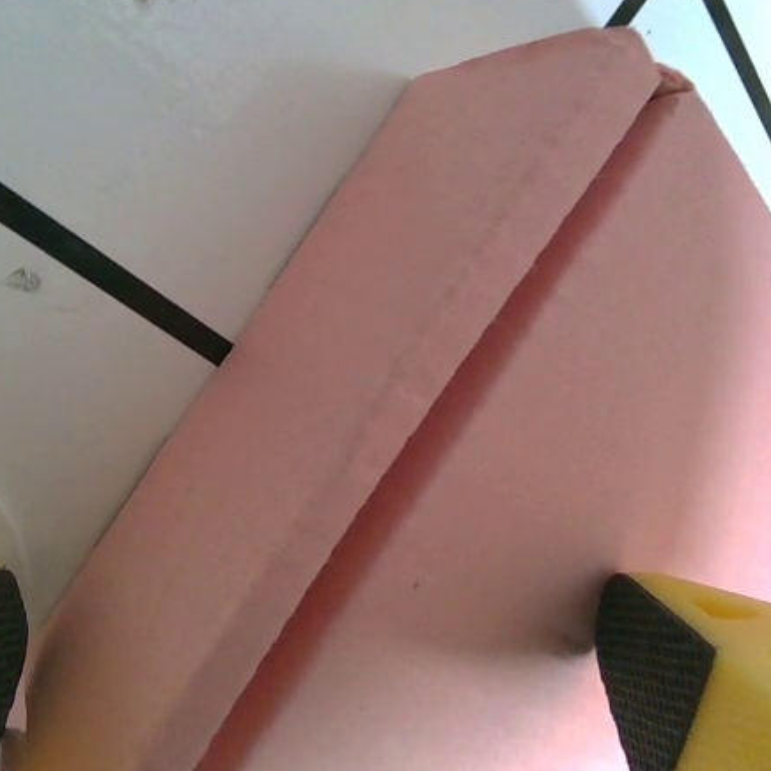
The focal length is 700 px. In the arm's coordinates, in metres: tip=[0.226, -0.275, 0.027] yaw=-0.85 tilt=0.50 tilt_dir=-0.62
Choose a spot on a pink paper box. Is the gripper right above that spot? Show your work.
Pink paper box: at (545, 362)
Spot straight below the gripper: (310, 604)
Offset right in the picture ≈ 0.020 m
Offset up in the picture ≈ 0.037 m
Picture right, in the arm's axes = (cos(yaw), sin(yaw)) = (cos(-0.85), sin(-0.85)) = (0.660, -0.751)
Picture up, in the arm's axes = (-sin(yaw), cos(yaw)) = (0.751, 0.660)
Move = offset right × picture right + offset up × picture up = 0.020 × (0.660, -0.751) + 0.037 × (0.751, 0.660) = (0.041, 0.009) m
Target = tip + move = (0.226, -0.275) + (0.041, 0.009) = (0.267, -0.266) m
Length of the move = √(0.041² + 0.009²) = 0.042 m
Lined up (within 0.02 m)? 0.042 ≥ 0.02, so no
